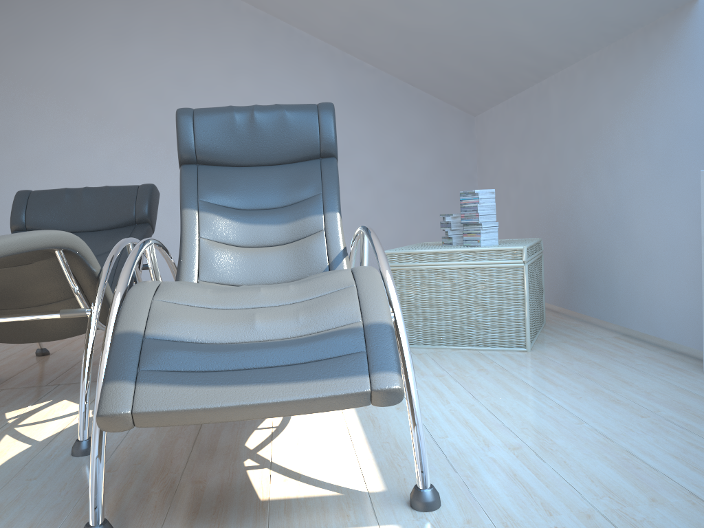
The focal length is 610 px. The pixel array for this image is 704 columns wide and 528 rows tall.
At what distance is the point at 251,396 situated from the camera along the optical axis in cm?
125

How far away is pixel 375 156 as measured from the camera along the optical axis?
5259mm

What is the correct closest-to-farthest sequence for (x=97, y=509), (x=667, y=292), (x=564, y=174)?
(x=97, y=509) < (x=667, y=292) < (x=564, y=174)

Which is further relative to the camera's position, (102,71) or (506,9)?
(102,71)

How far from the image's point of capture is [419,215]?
17.5ft

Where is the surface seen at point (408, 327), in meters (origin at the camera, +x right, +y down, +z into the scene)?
(0.30, 0.33, 3.18)

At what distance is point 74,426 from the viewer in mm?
2220

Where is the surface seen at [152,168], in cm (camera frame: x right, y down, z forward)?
(-165, -79, 505)

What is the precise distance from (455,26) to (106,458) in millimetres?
3099

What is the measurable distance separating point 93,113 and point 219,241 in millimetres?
3112

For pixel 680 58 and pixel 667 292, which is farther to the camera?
pixel 667 292

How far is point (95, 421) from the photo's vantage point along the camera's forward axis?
57.0 inches

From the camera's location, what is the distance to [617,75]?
3.10m

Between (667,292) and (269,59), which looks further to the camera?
(269,59)

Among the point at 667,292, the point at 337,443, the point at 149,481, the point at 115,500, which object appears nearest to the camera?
the point at 115,500

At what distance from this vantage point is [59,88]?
16.2ft

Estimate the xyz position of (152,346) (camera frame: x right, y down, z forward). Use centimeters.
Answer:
(-46, 19, 139)

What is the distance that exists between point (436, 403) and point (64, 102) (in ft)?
13.8

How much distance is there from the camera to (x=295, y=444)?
6.27 ft

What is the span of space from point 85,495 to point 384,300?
96 cm

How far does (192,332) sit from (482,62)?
3.28 meters

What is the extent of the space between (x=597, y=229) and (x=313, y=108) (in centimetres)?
173

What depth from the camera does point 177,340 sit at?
1443 millimetres
